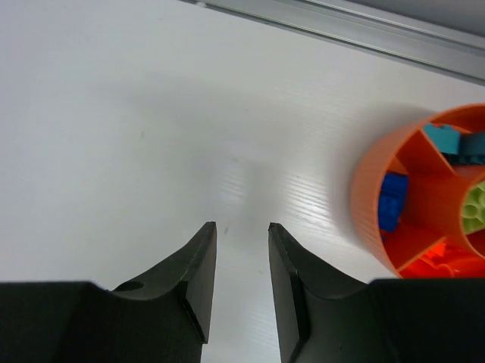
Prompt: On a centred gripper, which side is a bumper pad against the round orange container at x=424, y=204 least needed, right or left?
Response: left

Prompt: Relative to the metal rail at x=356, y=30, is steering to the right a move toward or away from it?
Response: toward

